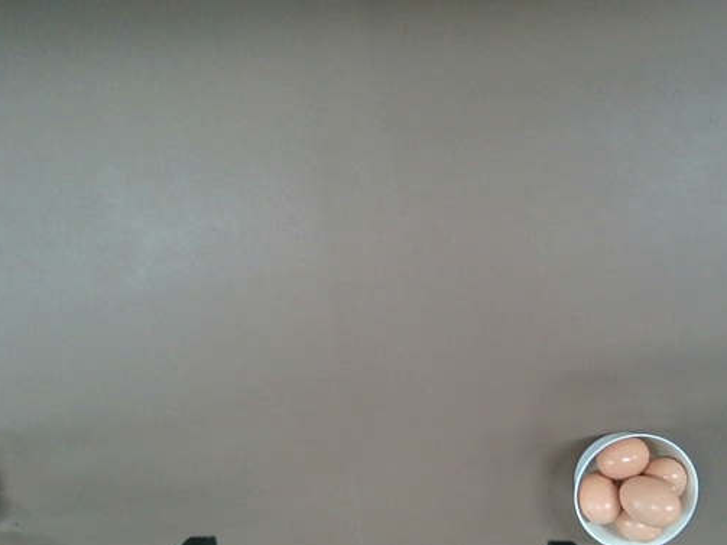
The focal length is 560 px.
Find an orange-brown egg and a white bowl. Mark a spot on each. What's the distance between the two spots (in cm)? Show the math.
Orange-brown egg: at (599, 495), depth ≈ 52.9 cm
White bowl: at (609, 535), depth ≈ 54.3 cm
Difference in the image plane ≈ 4.6 cm
Depth difference = 54.3 - 52.9 = 1.4 cm
Distance = sqrt(difference in the image plane^2 + depth difference^2) = sqrt(4.6^2 + 1.4^2) = 4.8 cm
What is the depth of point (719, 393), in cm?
56.3
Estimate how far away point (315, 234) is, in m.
0.54
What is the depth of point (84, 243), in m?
0.55
